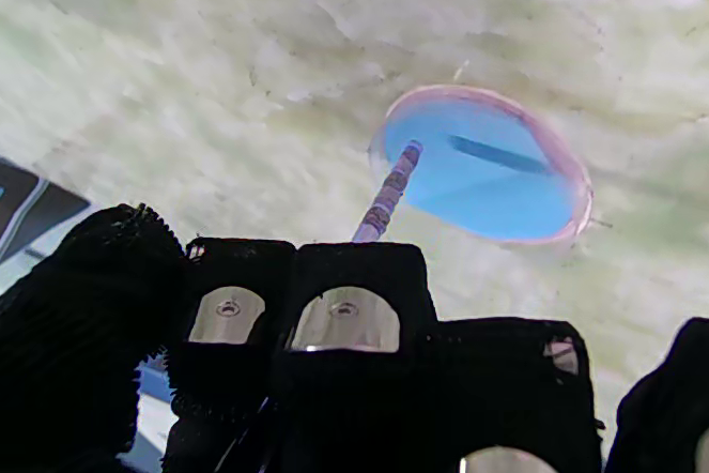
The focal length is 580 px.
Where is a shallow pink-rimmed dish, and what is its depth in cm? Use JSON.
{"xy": [479, 165], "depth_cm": 22.8}
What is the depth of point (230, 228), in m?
0.45
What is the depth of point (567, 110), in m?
0.19
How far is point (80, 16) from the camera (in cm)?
29.6
